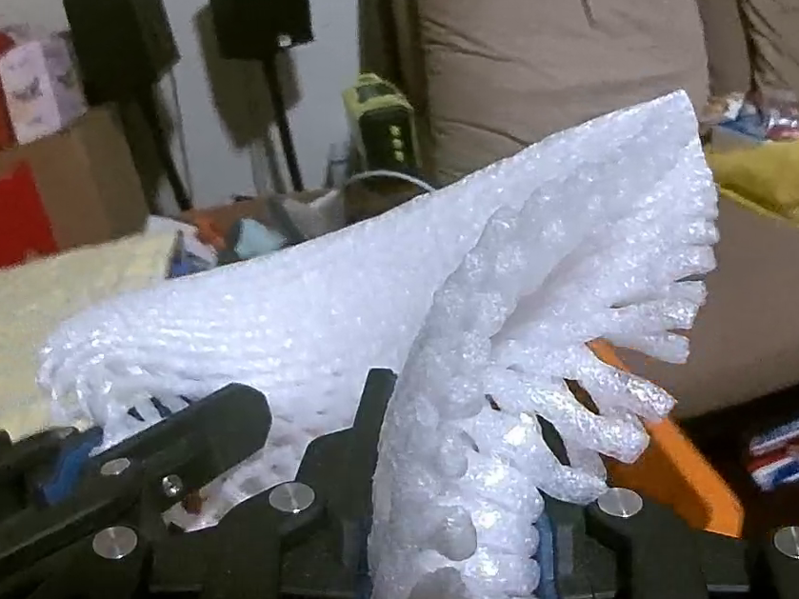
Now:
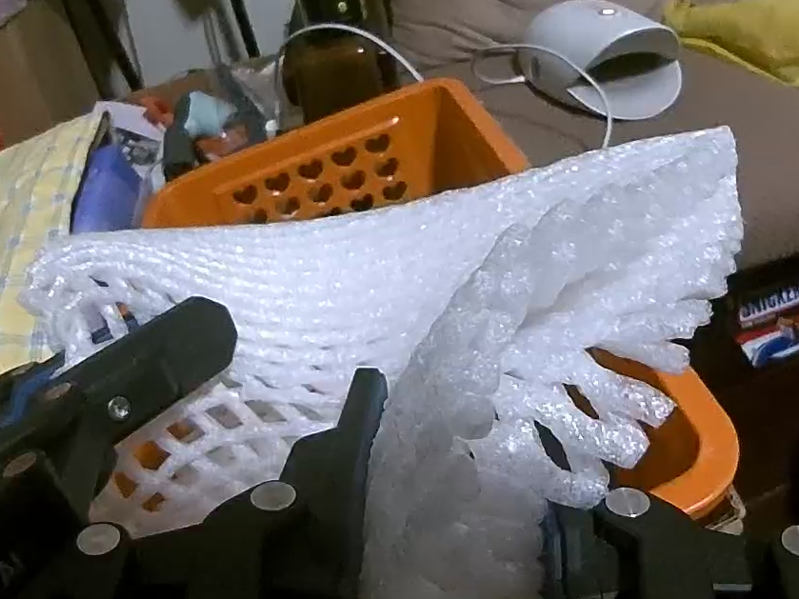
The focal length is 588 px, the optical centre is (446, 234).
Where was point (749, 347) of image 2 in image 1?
[759, 473]
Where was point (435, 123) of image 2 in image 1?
hidden
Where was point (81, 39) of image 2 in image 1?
[134, 152]
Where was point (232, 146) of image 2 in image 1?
hidden
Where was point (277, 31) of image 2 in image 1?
[321, 166]
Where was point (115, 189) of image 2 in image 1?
hidden
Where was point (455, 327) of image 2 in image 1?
moved
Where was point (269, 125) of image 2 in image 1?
hidden
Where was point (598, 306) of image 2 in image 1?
moved
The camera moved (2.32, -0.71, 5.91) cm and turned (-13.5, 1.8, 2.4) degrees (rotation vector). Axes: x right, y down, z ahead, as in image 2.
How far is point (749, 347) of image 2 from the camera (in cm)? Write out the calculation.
In image 1: (759, 473)
Lens distortion: too large to triangulate
Depth: about 81.6 cm
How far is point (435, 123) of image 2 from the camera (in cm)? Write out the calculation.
In image 1: hidden, so can't triangulate
Depth: about 41.5 cm
